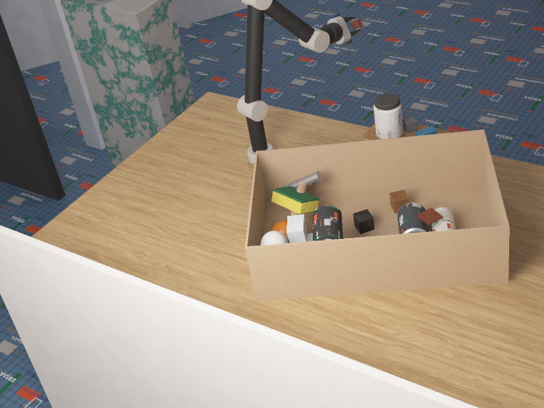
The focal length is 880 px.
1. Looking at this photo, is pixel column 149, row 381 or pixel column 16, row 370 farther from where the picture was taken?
pixel column 16, row 370
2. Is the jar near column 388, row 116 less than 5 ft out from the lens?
no
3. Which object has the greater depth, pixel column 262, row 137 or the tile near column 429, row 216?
pixel column 262, row 137
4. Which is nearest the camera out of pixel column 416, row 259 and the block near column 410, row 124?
pixel column 416, row 259
